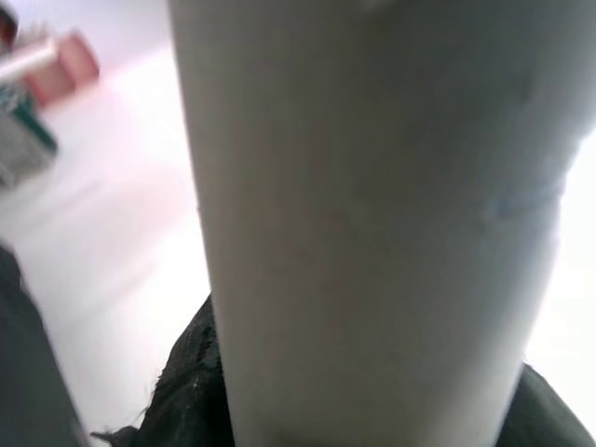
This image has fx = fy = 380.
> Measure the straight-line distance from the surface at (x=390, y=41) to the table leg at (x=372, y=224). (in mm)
35 mm
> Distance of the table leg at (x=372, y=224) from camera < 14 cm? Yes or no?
yes
